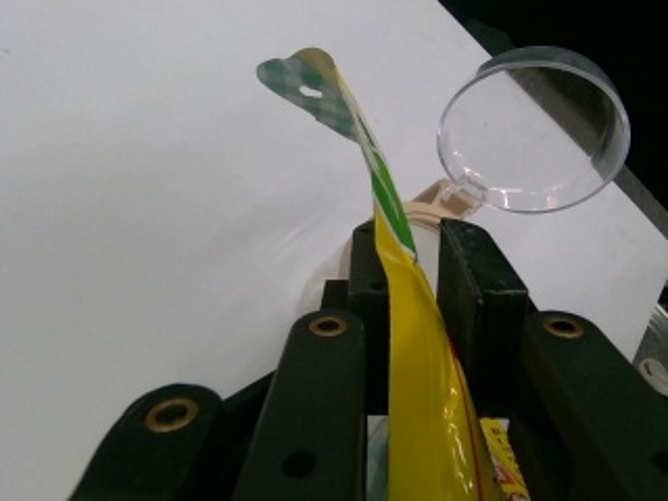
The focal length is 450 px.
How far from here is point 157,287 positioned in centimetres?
26.6

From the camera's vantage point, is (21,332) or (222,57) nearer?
(21,332)

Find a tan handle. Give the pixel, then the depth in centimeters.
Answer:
(451, 203), 23.3 centimeters

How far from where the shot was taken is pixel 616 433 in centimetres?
5.1

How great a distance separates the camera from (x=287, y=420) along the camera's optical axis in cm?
5.7

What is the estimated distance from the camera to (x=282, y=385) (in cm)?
6.3

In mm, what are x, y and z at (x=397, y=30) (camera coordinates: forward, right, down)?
(389, 56, -191)

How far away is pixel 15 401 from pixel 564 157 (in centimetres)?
28.5

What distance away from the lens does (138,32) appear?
311 mm

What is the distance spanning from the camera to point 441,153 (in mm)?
207

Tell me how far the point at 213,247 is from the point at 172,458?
236 millimetres

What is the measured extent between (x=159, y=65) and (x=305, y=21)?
12.1 centimetres

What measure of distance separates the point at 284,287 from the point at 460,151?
13.8cm

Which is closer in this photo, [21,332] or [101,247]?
[21,332]

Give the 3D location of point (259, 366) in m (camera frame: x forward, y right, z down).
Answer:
(0.270, -0.043, 0.068)

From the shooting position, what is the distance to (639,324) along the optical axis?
0.372 m

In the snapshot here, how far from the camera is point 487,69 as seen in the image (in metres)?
0.177

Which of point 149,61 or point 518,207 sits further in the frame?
point 149,61

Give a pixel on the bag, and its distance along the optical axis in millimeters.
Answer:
[410,314], 85 millimeters
